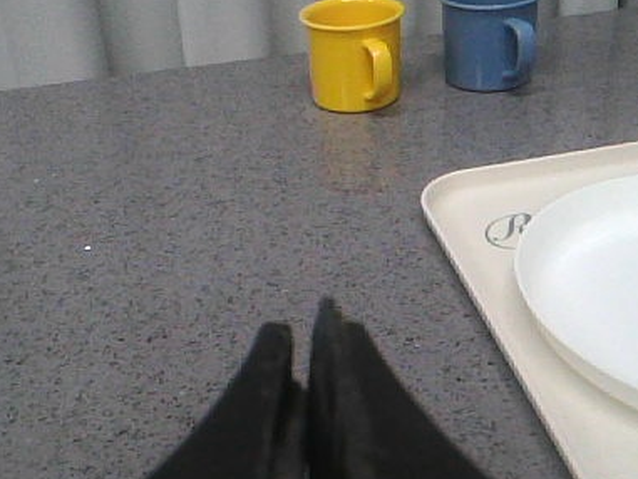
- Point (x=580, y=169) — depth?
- About 49 cm.
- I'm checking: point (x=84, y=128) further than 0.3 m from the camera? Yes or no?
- Yes.
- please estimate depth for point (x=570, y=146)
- About 53 cm.
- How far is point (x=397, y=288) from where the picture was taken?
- About 41 cm.
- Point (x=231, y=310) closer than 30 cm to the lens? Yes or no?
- No.
